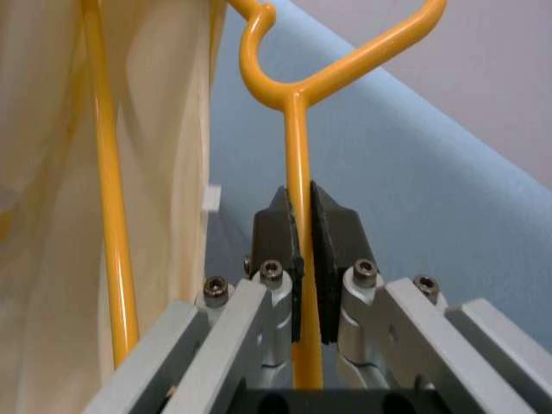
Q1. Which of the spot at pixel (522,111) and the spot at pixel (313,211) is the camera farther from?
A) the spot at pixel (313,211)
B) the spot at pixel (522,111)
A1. B

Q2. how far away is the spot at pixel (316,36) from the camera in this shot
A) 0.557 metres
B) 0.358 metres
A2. A

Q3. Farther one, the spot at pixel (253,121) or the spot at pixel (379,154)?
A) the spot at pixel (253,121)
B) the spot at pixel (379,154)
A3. A

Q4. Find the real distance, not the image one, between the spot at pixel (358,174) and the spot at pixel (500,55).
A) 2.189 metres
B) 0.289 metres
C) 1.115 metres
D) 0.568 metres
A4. B

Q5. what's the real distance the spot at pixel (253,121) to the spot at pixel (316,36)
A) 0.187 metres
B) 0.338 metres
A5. A

